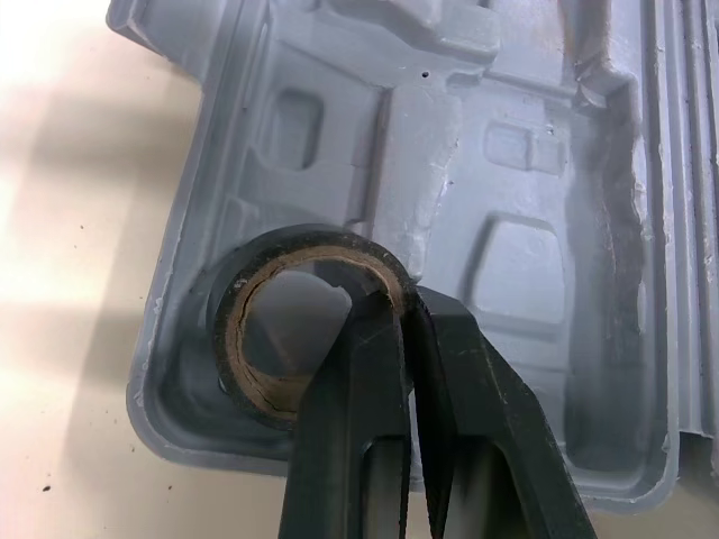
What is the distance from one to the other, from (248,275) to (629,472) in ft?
0.322

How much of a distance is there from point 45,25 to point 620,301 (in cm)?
17.2

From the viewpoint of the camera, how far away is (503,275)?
0.117 metres

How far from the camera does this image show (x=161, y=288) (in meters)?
0.091

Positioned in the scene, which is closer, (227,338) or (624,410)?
(227,338)

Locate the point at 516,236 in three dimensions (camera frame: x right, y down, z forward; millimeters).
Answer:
(43, -8, 121)

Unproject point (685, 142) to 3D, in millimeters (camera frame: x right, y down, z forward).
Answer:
(93, -36, 124)

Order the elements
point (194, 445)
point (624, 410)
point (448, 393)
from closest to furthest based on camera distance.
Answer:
point (448, 393) → point (194, 445) → point (624, 410)

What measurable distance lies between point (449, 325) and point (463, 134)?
69mm

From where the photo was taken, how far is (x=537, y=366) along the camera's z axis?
114 mm

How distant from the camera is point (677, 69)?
5.16 inches

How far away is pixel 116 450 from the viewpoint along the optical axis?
3.88 inches

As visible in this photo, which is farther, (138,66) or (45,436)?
(138,66)

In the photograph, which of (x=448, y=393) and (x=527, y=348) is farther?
(x=527, y=348)

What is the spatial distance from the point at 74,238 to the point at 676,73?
173 mm

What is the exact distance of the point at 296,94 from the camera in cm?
11.8

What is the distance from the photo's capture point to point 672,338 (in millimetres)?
109

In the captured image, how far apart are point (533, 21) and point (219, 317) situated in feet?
0.427

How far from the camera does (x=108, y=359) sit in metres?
0.103

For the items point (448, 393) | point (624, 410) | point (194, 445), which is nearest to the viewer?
point (448, 393)

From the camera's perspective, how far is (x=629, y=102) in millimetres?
130

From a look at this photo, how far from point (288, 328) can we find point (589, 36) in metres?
0.128

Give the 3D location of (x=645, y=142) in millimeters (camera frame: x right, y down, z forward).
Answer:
(82, -36, 126)
